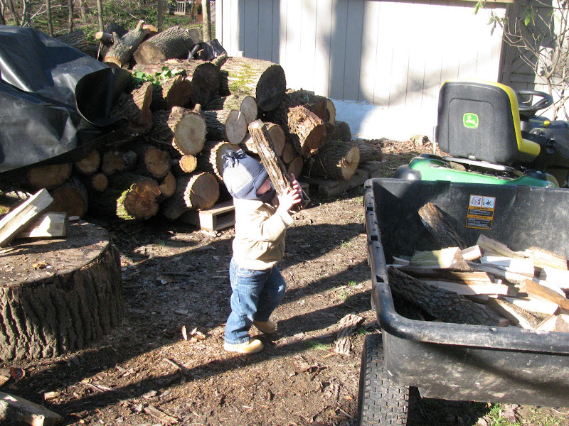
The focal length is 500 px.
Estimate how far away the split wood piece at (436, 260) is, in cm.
283.2
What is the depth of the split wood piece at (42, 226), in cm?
315.5
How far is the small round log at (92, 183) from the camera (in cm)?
450.8
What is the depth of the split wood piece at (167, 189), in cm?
476.6
